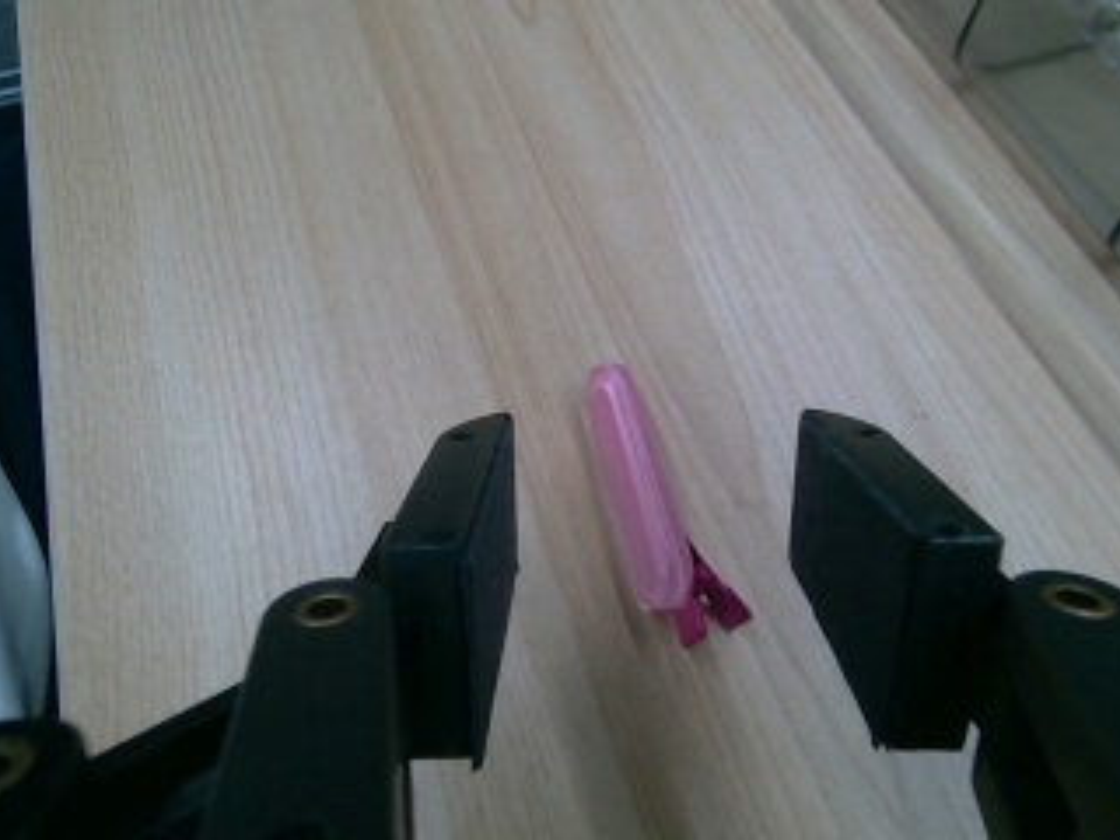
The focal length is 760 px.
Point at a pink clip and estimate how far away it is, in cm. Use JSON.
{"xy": [673, 582], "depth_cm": 12.5}
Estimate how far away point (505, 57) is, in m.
0.192
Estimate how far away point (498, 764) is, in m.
0.120
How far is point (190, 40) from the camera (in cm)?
19.2
